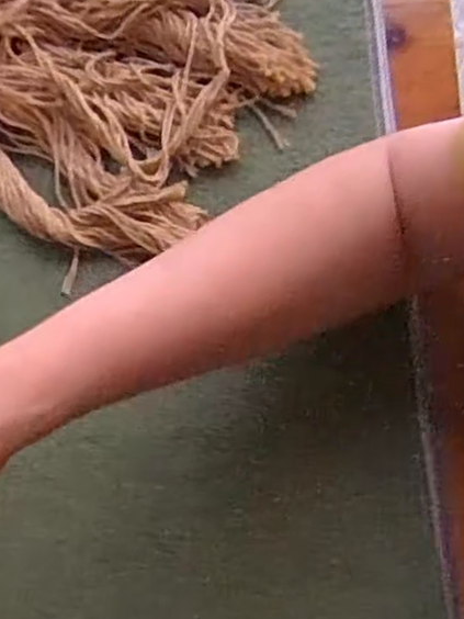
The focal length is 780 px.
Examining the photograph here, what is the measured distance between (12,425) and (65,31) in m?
0.282

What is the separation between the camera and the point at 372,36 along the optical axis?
46.8 centimetres

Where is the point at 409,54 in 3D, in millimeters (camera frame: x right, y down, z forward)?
(110, -159, 467)

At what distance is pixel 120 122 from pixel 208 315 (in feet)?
0.608

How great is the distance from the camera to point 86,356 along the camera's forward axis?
28.6cm

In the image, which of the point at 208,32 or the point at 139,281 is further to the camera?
the point at 208,32

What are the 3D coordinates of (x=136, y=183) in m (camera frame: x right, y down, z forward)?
(-0.053, -0.071, 0.440)

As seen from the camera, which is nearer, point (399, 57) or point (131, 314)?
point (131, 314)

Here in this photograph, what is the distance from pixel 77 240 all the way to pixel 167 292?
6.06 inches

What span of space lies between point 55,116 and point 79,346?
219mm

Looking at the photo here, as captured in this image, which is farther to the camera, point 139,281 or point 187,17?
point 187,17

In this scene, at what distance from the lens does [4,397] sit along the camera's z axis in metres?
0.270

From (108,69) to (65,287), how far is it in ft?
0.432

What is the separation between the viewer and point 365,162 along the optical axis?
36.4 centimetres

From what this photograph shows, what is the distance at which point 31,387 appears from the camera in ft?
0.905

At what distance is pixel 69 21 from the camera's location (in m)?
0.463

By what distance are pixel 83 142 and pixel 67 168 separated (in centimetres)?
1.8

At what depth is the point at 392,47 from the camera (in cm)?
46.8

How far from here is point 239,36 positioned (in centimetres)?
45.2

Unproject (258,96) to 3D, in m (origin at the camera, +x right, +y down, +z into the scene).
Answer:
(0.016, -0.127, 0.456)

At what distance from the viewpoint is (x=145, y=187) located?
43.9 cm
